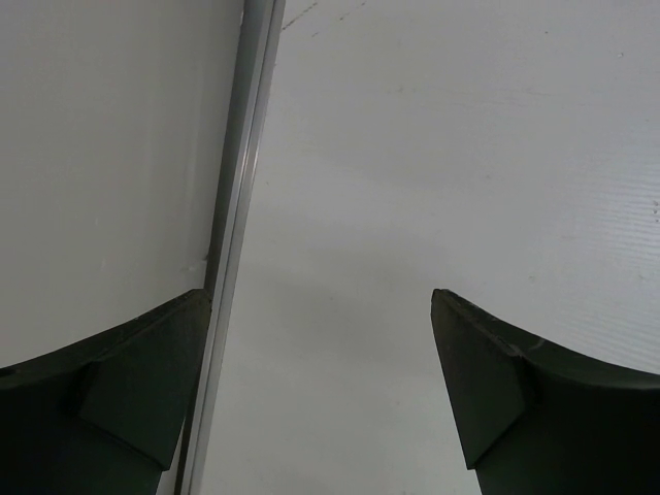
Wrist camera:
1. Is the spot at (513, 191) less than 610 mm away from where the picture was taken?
yes
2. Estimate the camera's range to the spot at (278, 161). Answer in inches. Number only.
14.4
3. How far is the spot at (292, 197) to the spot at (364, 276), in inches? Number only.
3.8
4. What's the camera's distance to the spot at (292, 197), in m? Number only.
0.360
